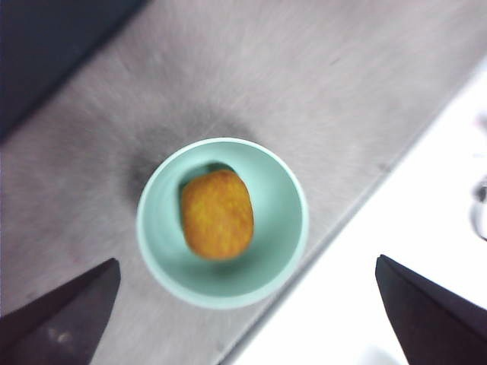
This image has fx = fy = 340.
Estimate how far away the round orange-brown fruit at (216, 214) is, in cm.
26.2
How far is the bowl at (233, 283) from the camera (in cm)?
24.5
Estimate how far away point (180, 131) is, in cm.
30.0
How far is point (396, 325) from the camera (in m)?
0.108
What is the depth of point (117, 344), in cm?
28.8
